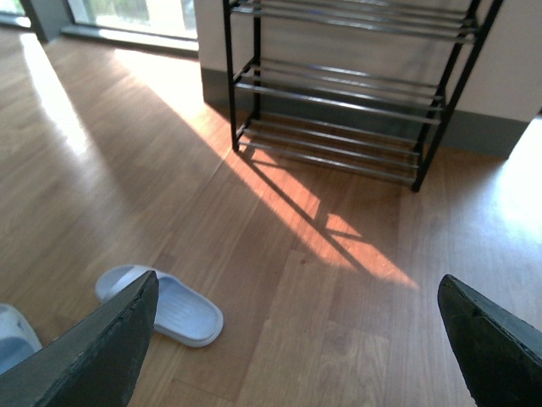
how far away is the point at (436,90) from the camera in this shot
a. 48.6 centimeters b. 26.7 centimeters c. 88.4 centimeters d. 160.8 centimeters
c. 88.4 centimeters
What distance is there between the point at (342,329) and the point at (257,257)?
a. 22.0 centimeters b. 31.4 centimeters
a. 22.0 centimeters
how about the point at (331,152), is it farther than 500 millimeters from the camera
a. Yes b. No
a. Yes
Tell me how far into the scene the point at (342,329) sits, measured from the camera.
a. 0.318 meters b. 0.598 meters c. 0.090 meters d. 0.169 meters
b. 0.598 meters
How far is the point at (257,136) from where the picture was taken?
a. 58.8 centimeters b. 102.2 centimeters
b. 102.2 centimeters
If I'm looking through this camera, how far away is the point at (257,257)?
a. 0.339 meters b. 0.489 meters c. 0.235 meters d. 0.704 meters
d. 0.704 meters
